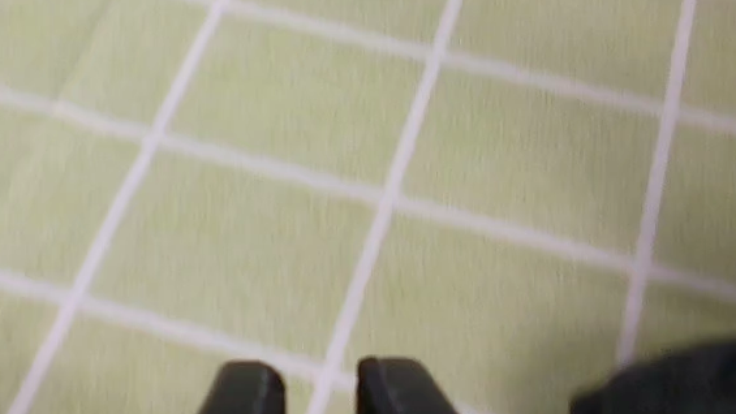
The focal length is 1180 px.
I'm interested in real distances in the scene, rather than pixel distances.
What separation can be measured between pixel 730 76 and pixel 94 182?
7.77 inches

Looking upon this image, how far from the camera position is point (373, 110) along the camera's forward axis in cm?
36.0

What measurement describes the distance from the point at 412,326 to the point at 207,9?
12.9cm

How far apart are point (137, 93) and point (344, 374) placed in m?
0.112

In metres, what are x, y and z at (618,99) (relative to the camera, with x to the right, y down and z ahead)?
(0.076, -0.033, 0.367)

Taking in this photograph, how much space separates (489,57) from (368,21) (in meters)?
0.041

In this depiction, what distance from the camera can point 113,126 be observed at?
350mm

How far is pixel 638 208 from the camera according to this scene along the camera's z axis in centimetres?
34.5

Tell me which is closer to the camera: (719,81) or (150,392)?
(150,392)

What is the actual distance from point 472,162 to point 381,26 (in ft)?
0.192

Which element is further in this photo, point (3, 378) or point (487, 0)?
point (487, 0)

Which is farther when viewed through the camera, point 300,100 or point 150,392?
point 300,100

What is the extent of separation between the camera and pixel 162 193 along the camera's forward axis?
0.338 m

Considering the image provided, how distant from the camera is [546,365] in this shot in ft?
1.040

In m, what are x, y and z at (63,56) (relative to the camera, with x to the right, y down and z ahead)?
(-0.096, -0.047, 0.364)

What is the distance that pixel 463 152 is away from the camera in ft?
1.158

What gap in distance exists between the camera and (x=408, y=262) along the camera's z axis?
33.1 cm

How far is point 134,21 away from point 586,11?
0.146 metres

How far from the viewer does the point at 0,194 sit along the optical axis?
13.17 inches

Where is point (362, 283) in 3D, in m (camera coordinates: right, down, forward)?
(-0.002, 0.021, 0.327)

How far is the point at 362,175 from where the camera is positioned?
34.6cm
